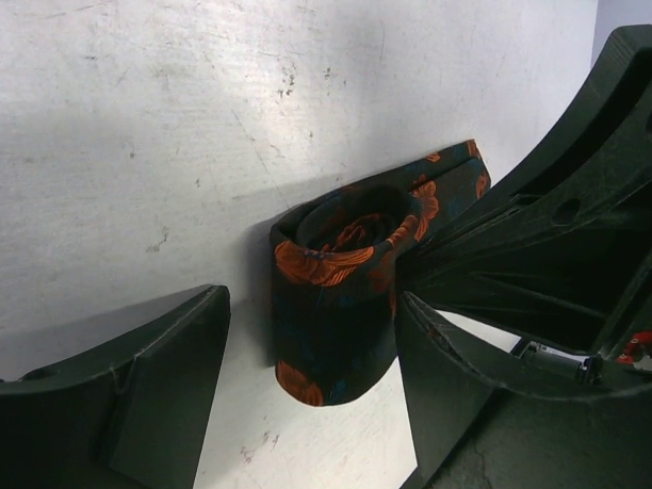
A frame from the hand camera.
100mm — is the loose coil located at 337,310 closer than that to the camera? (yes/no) No.
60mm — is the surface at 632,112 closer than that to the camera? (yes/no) No.
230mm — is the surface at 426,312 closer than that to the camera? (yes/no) Yes.
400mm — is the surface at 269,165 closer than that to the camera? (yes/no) Yes.
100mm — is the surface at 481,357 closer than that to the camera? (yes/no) Yes.
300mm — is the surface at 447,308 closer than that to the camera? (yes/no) Yes.
